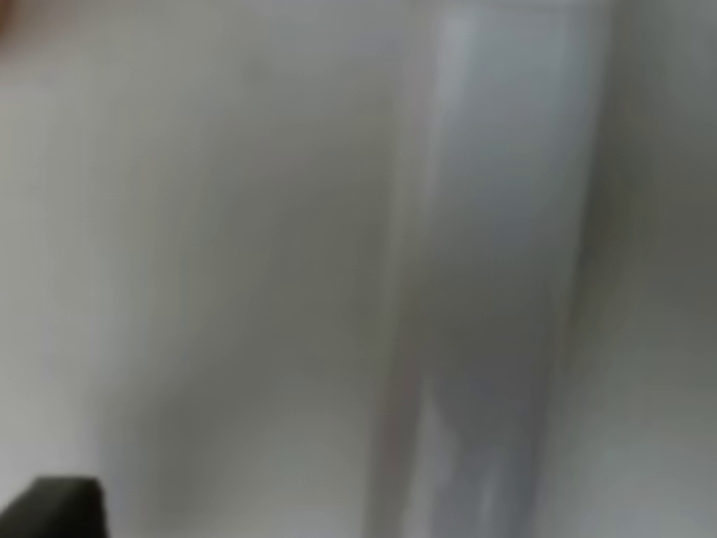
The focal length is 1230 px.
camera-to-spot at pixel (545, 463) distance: 132 millimeters
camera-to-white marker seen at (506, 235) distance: 120 millimeters
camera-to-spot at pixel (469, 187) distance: 119 millimeters
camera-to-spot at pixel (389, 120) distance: 118 millimeters
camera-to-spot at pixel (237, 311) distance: 128 millimeters
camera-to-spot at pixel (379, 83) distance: 116 millimeters
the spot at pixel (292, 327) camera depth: 128 millimeters
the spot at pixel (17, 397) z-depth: 135 millimeters
